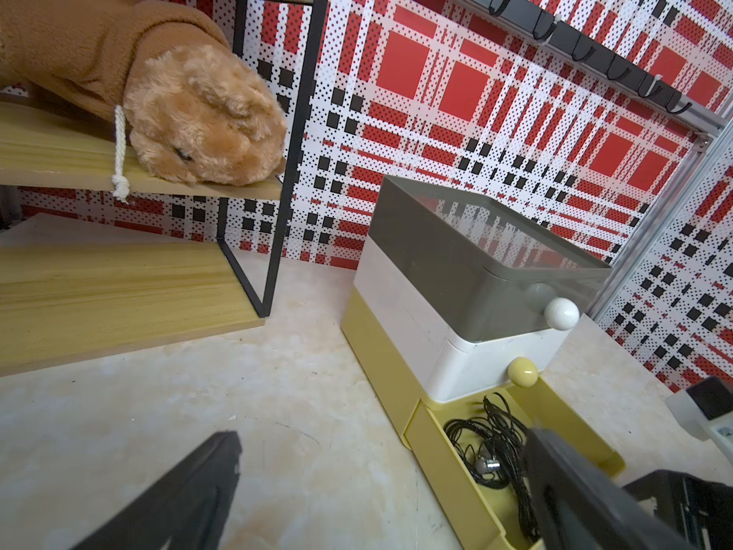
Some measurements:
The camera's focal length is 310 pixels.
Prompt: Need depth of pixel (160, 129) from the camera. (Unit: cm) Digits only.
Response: 24.1

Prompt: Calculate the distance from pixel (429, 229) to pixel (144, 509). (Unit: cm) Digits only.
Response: 25.7

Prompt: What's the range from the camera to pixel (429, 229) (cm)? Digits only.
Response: 28.6

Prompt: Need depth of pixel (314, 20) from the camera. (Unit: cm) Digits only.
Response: 26.8

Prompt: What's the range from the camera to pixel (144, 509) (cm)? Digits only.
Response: 6.8

